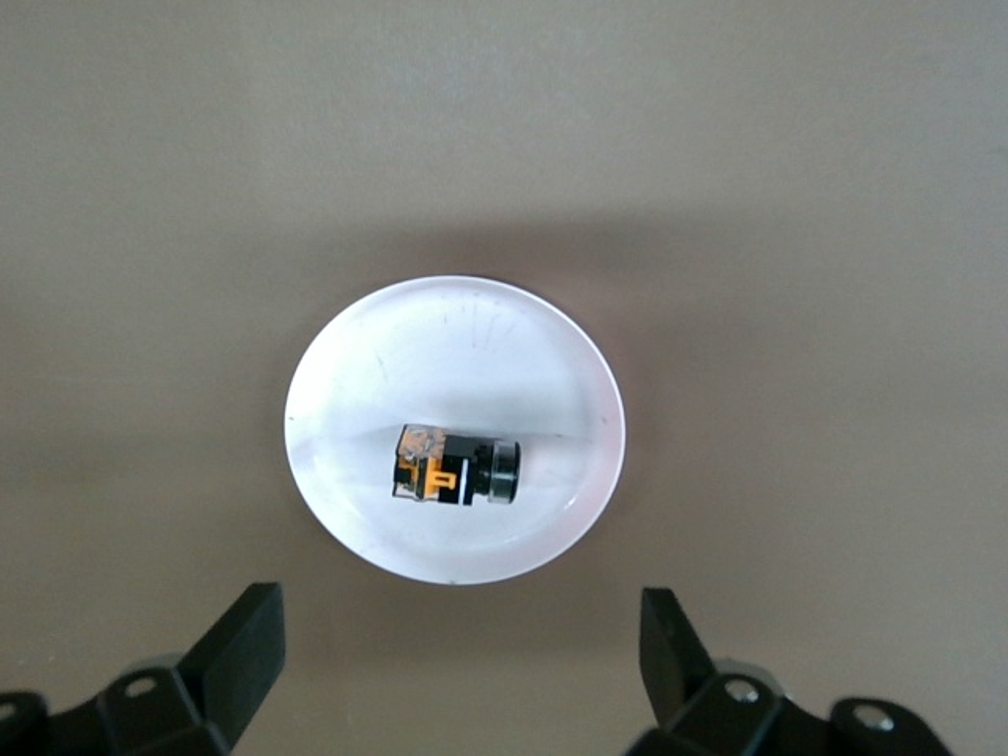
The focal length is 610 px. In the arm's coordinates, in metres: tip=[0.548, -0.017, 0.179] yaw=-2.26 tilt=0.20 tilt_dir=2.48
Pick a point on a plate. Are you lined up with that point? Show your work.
Plate: pixel (466, 355)
Where the gripper would land: (483, 385)
Gap right in the image ≈ -0.009 m
Gap up in the image ≈ 0.017 m
Image right, in the arm's axes = (cos(yaw), sin(yaw)) = (cos(-2.26), sin(-2.26)) = (-0.636, -0.772)
Image up, in the arm's axes = (-sin(yaw), cos(yaw)) = (0.772, -0.636)
Move = gap right · image right + gap up · image up = -0.009 · (-0.636, -0.772) + 0.017 · (0.772, -0.636) = (0.019, -0.004) m
New position = tip + move = (0.548, -0.017) + (0.019, -0.004) = (0.567, -0.021) m
Length of the move = √(0.019² + (-0.004)²) = 0.019 m
Lined up (within 0.02 m)? 0.019 < 0.02, so yes
